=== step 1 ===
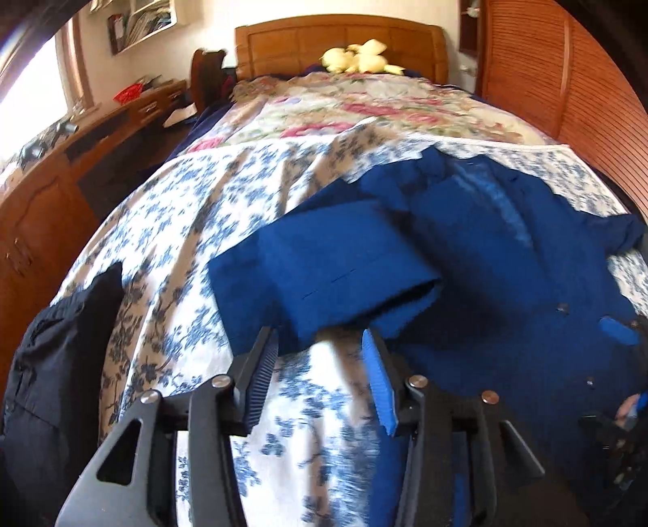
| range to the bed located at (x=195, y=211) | 13.6 inches. |
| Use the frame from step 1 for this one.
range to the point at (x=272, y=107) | 32.0 inches. |
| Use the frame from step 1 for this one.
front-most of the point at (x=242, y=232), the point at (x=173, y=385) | The point at (x=173, y=385). |
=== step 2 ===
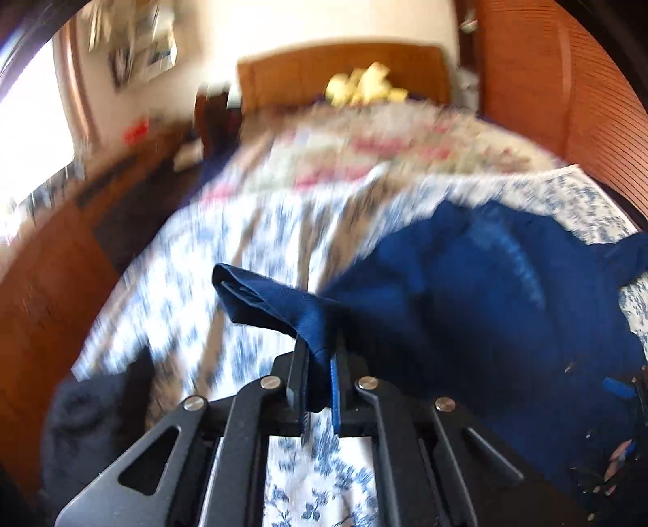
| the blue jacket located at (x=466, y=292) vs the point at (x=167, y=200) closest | The blue jacket located at (x=466, y=292). |
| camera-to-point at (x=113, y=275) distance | 30.4 inches. |
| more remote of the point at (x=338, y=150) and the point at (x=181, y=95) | The point at (x=181, y=95). |
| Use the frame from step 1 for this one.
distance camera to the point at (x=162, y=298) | 9.4 inches. |
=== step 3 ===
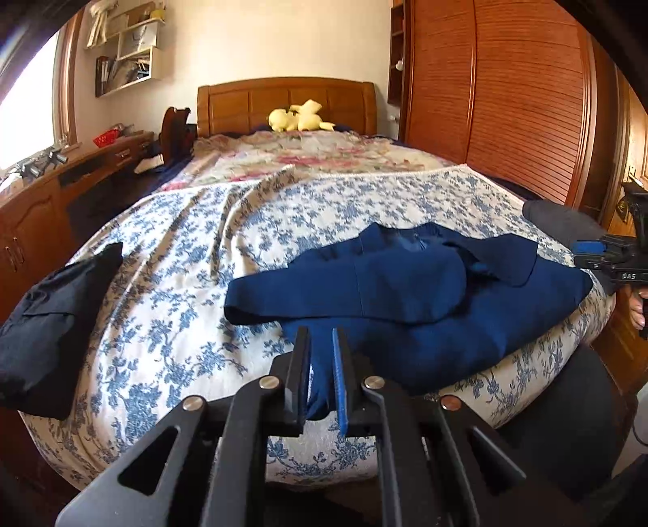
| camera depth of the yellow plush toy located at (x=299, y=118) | 61.6 inches. |
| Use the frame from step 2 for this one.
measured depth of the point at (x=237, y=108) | 52.6 inches. |
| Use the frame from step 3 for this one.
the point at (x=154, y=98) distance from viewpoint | 52.3 inches. |
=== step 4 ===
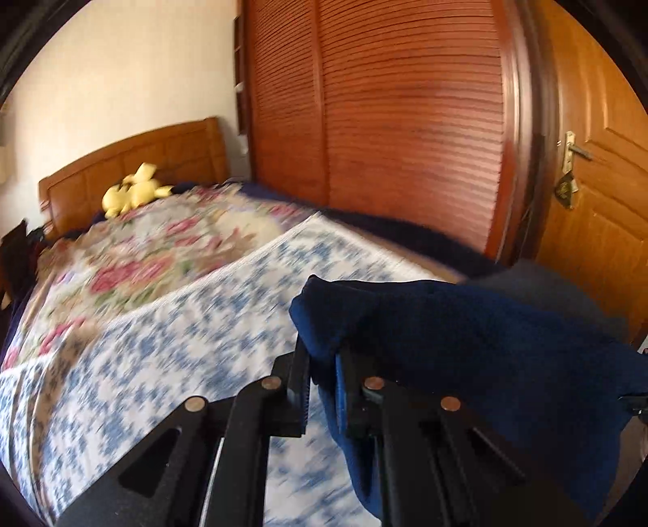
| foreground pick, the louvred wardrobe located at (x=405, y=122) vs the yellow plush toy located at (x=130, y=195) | The louvred wardrobe. |
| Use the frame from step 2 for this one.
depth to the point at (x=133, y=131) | 41.0 inches. |
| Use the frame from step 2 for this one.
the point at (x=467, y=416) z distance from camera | 2.1 inches. |
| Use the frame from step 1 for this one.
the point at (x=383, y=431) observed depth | 5.5 inches. |
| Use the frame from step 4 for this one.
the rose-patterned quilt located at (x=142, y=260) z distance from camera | 28.8 inches. |
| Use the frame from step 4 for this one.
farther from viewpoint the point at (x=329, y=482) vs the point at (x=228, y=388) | The point at (x=228, y=388). |
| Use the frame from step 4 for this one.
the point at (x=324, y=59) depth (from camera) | 27.0 inches. |
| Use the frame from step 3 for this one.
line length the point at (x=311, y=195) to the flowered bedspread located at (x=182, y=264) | 15.9 inches. |
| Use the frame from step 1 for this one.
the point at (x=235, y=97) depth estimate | 39.5 inches. |
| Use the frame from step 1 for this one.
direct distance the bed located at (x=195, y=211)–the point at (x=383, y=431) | 14.7 inches. |
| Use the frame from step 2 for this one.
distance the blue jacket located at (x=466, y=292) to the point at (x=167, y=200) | 44.5 inches. |
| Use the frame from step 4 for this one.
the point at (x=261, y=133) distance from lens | 50.4 inches. |
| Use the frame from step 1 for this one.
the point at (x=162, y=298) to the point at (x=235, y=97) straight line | 48.1 inches. |
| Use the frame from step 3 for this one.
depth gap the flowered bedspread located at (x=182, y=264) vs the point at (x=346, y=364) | 11.6 inches. |
